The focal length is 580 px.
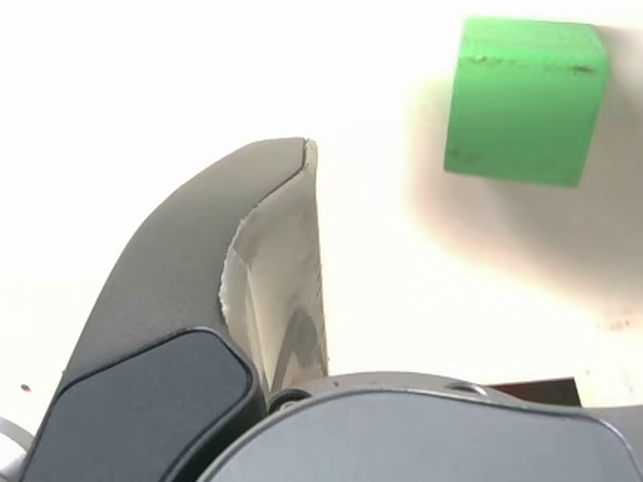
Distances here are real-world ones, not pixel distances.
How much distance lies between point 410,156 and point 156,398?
0.563 ft

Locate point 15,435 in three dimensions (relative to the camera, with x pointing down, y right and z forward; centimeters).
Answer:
(13.4, -21.2, 40.6)

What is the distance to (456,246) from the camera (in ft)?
0.787

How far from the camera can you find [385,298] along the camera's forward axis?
0.868 ft

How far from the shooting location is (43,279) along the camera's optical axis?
31.8 centimetres

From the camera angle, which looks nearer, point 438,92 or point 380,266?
point 438,92

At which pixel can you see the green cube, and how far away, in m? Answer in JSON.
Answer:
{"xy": [524, 101], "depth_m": 0.161}

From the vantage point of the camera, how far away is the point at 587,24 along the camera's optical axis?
0.180 meters

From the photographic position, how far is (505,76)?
0.158 m

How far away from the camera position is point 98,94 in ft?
0.792

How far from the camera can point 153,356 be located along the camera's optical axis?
7.1 centimetres

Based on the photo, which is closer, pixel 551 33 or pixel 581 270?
pixel 551 33

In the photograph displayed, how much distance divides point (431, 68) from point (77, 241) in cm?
19.8

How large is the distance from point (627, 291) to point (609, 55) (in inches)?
3.80

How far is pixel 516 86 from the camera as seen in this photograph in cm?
15.9

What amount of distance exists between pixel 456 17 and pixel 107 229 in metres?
0.191

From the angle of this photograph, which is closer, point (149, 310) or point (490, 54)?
point (149, 310)

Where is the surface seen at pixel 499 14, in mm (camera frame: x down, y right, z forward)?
(-74, 58, 185)
